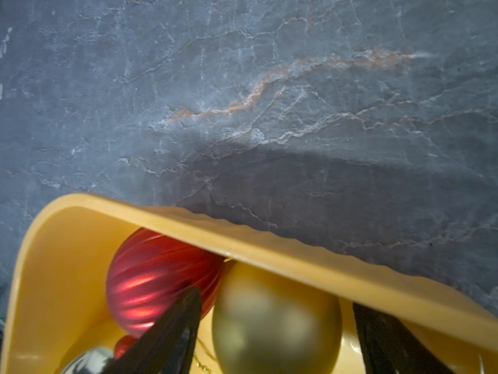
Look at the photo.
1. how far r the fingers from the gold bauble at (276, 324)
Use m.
Around 0.014 m
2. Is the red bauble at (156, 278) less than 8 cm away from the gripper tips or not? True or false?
True
